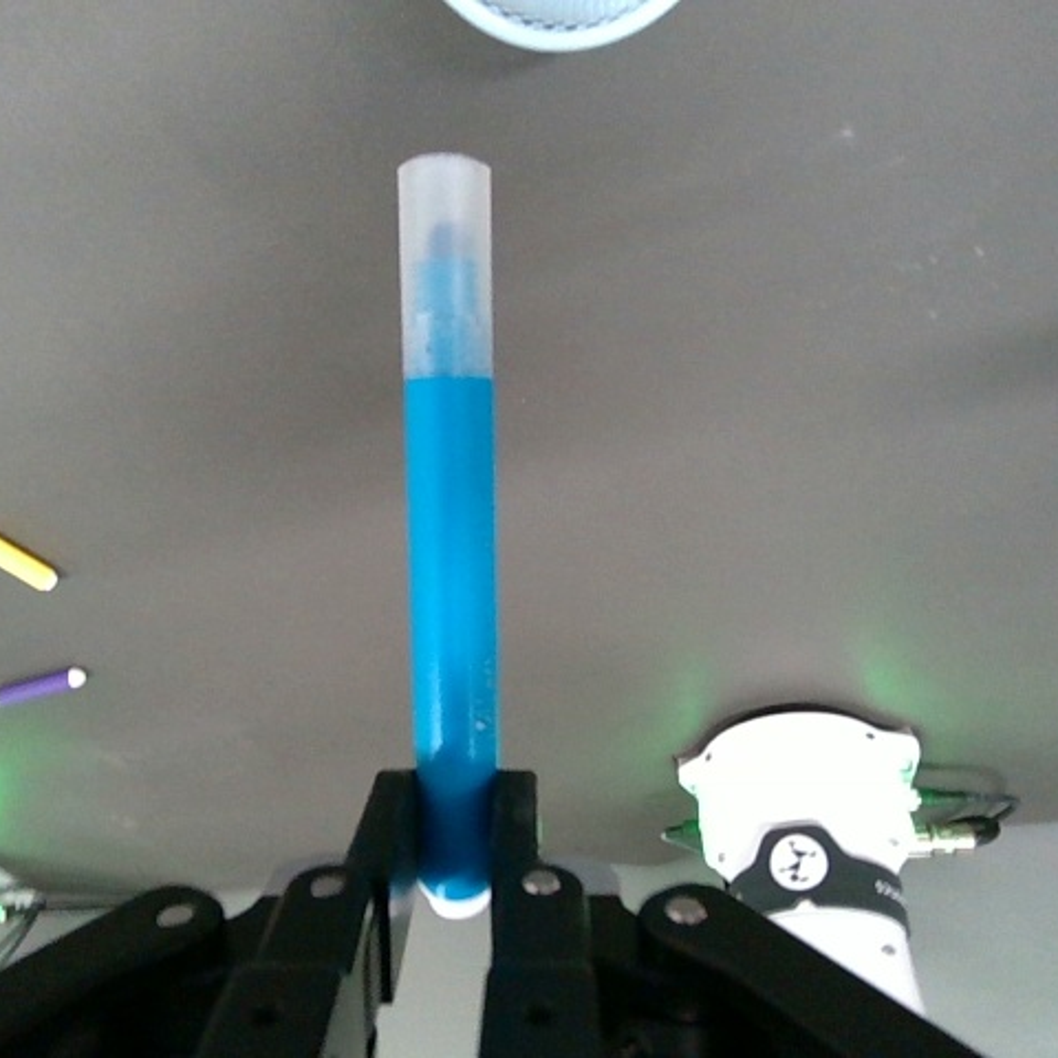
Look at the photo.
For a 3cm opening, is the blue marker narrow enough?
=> yes
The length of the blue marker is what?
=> Lengthwise, the blue marker comes in at around 12.2cm.
